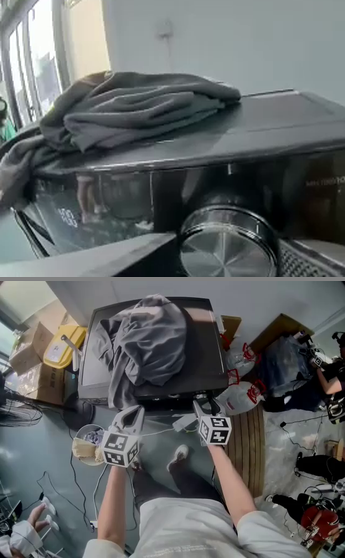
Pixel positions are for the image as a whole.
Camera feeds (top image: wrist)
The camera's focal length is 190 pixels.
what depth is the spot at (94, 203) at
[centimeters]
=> 16.2 cm
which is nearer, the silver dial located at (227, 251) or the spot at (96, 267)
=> the spot at (96, 267)
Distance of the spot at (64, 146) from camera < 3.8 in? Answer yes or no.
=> no
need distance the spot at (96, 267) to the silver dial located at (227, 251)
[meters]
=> 0.070 m
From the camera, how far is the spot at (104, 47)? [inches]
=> 55.5 in
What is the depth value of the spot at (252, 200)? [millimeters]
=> 108 mm
